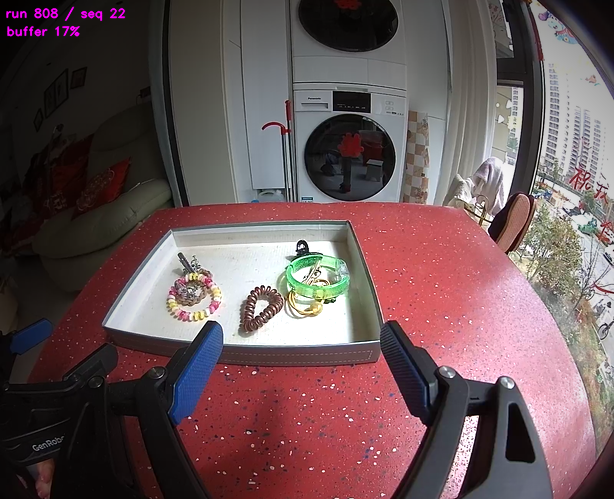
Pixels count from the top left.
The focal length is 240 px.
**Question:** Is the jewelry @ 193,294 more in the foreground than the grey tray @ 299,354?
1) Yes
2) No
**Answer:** 2) No

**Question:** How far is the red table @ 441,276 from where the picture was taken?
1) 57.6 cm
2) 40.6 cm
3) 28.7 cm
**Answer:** 3) 28.7 cm

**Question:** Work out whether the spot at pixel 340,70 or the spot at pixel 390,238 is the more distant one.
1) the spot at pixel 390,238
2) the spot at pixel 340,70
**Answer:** 2) the spot at pixel 340,70

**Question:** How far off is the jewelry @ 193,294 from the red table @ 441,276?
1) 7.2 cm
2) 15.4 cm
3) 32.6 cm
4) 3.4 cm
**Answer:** 3) 32.6 cm

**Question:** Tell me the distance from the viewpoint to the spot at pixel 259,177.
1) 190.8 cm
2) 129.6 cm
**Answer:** 2) 129.6 cm

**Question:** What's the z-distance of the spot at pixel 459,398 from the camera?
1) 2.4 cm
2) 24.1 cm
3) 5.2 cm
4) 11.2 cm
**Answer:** 3) 5.2 cm

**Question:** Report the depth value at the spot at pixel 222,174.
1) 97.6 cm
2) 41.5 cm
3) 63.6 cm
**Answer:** 1) 97.6 cm

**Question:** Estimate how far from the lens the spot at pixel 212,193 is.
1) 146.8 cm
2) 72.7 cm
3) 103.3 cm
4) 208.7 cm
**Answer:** 3) 103.3 cm

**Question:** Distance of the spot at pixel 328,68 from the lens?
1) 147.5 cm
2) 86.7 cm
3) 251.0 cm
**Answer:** 2) 86.7 cm

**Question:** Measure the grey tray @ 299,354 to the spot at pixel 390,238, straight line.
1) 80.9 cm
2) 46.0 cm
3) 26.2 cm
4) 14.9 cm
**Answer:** 3) 26.2 cm

